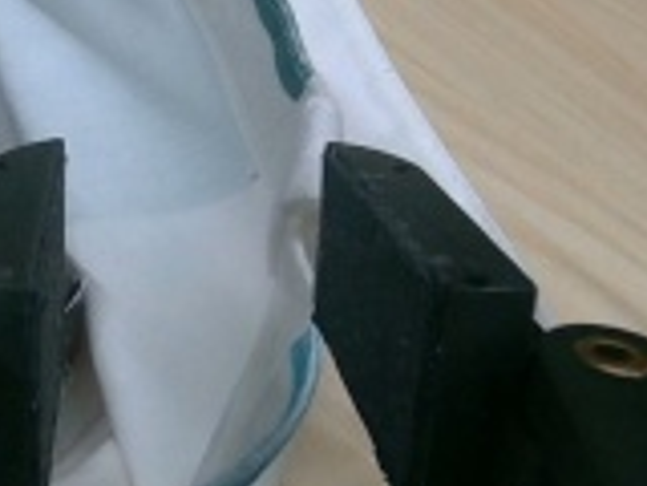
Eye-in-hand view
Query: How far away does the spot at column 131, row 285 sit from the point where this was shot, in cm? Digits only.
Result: 18.1
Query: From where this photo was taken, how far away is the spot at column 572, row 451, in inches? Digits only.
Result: 2.7
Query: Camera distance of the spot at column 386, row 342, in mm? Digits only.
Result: 89
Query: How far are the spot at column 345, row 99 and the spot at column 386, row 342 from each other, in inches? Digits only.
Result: 7.0
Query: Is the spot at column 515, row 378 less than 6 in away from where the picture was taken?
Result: Yep
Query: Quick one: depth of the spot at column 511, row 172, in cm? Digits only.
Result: 27.3
